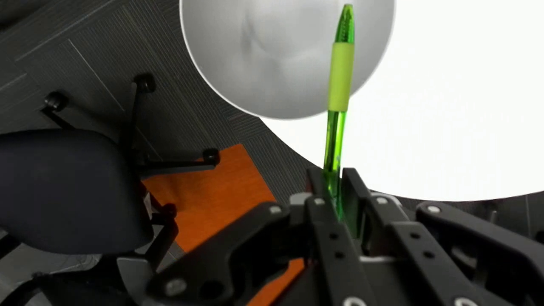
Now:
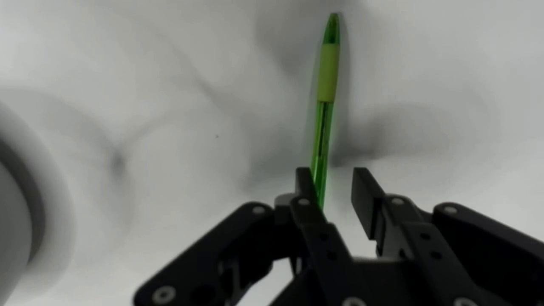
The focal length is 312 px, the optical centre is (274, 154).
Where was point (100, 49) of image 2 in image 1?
out of view
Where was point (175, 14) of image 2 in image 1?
out of view
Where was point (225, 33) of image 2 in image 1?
out of view
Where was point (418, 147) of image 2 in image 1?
out of view
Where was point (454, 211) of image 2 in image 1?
on the gripper
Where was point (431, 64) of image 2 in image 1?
out of view
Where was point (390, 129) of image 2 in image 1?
out of view
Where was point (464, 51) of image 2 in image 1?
out of view
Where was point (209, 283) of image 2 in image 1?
on the gripper
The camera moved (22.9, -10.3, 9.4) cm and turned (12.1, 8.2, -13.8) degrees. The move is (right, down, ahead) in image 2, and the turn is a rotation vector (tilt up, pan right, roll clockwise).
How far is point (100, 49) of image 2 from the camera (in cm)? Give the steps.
Match in image 1: out of view, so can't triangulate
Estimated depth ≈ 18.8 cm
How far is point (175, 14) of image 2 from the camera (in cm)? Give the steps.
Match in image 1: out of view, so can't triangulate
Estimated depth ≈ 17.8 cm
